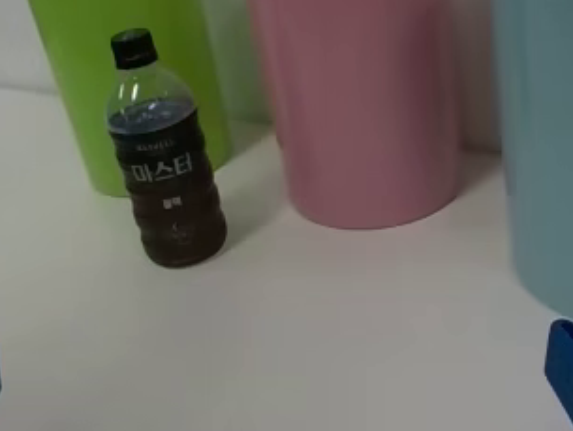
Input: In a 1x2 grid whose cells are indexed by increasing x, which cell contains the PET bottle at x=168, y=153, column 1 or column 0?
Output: Column 0
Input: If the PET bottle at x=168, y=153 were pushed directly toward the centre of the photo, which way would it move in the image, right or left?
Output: Right
